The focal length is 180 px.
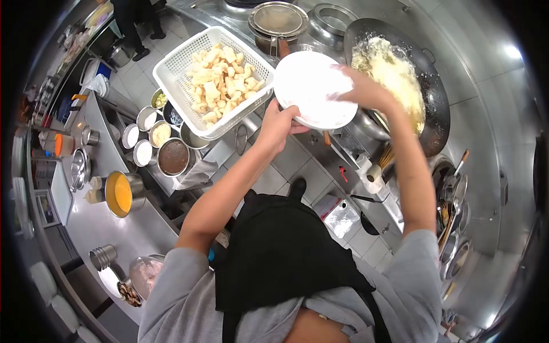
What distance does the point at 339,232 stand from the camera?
4.133 ft

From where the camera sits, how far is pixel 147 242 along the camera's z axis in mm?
623

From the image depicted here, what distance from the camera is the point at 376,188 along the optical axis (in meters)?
0.812

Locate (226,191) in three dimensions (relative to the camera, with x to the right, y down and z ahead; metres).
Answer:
(-0.100, 0.031, 0.327)

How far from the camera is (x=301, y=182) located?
62.26 inches

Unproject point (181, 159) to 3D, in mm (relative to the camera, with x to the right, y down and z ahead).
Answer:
(-390, -64, 630)

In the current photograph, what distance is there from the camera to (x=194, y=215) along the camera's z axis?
0.321 meters

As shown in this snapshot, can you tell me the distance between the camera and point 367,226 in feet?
4.609

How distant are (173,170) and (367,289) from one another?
0.728m

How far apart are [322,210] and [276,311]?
4.157ft

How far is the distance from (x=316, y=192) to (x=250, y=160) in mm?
1326

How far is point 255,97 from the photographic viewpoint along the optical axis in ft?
1.688

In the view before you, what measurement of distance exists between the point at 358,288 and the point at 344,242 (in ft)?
5.258

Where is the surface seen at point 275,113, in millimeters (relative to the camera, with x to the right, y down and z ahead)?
(-7, -127, 344)

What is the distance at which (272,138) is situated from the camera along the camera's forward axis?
0.327 m

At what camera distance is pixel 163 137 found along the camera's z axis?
672 mm
